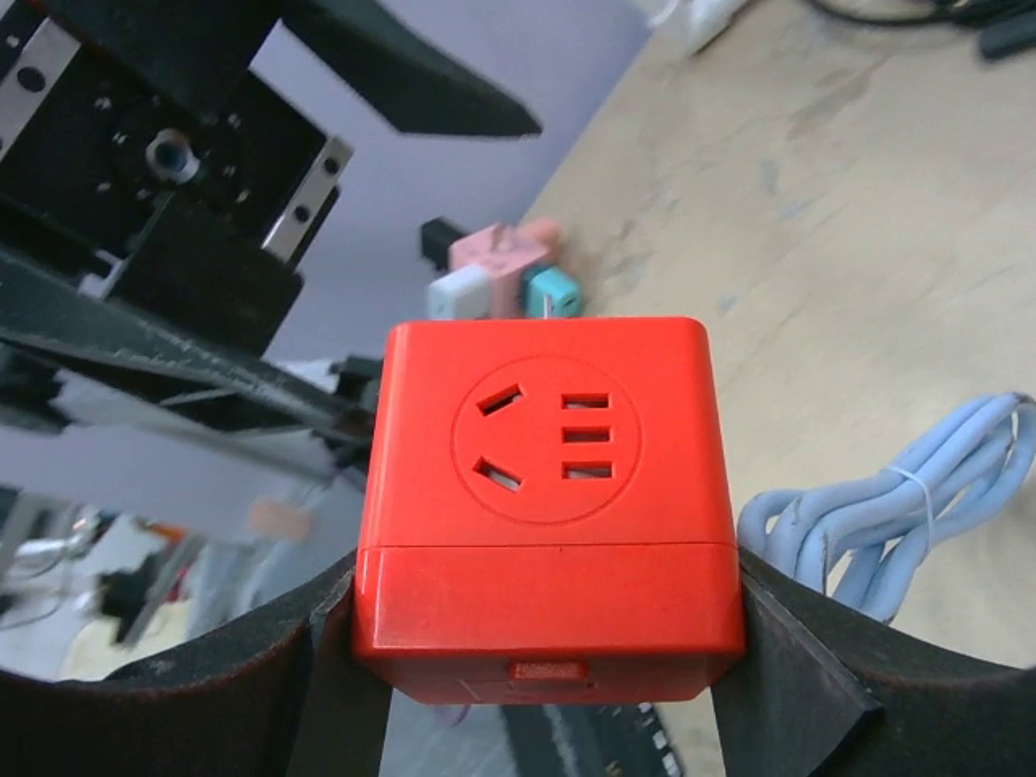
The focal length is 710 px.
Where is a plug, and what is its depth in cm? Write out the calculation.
Pixel: (546, 575)
Opposite edges: (365, 511), (730, 511)
Size in pixels = 730 - 365 = 365 px
Actual size ≈ 5.8 cm
Depth = focal length * actual size / size in pixels = 710 * 5.8 / 365 = 11.3 cm
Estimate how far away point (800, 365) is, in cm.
39.4
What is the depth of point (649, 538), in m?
0.11
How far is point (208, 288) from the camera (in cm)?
22.0
